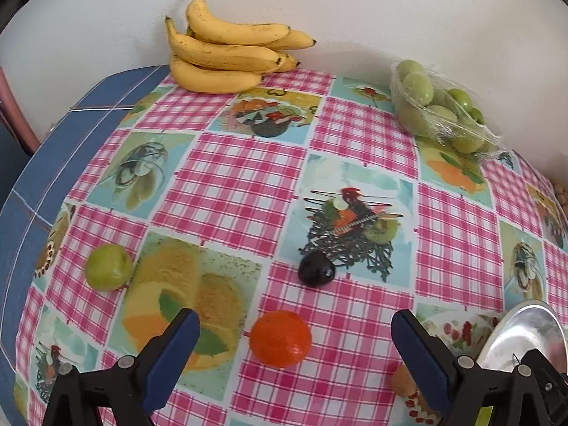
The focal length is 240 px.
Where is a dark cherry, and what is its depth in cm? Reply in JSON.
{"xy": [315, 271], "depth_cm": 17.3}
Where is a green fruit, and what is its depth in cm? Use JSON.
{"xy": [109, 264], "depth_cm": 15.3}
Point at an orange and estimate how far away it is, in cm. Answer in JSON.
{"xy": [280, 338], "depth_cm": 14.2}
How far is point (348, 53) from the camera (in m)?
0.29
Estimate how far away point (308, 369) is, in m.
0.16
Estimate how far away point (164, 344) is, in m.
0.08
